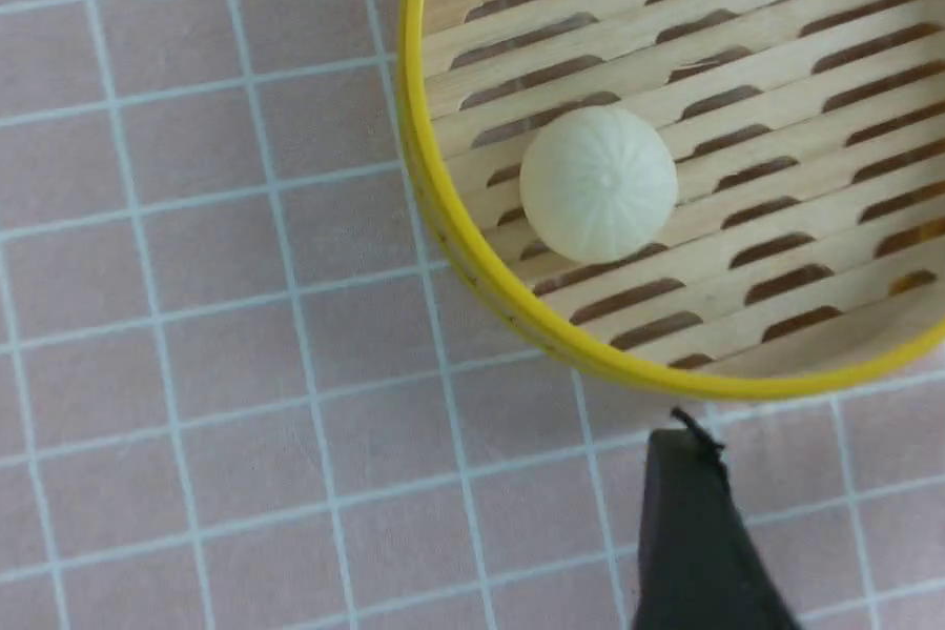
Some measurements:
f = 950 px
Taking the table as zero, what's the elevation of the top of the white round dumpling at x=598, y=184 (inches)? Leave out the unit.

2.6

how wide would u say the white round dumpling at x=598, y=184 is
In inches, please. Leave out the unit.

1.8

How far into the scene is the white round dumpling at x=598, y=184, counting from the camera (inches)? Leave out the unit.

10.7

